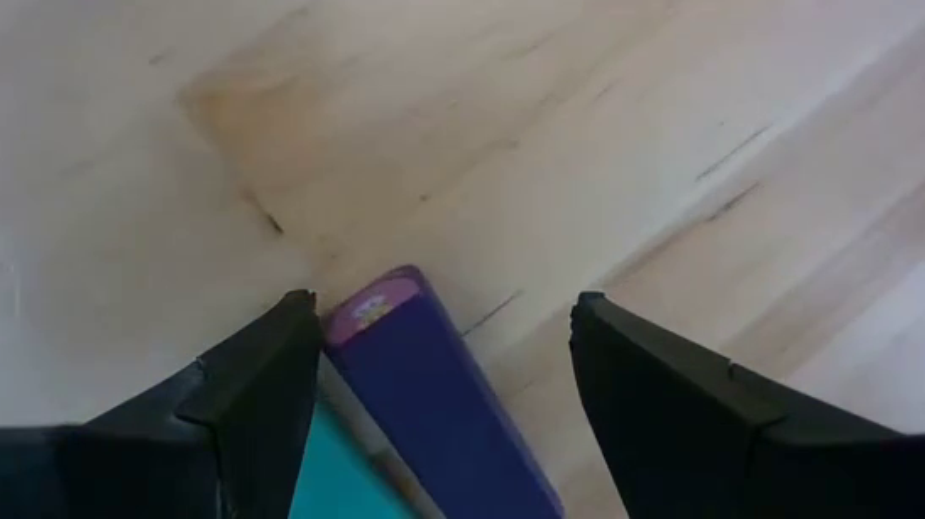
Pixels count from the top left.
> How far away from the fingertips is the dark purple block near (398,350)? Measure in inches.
0.5 in
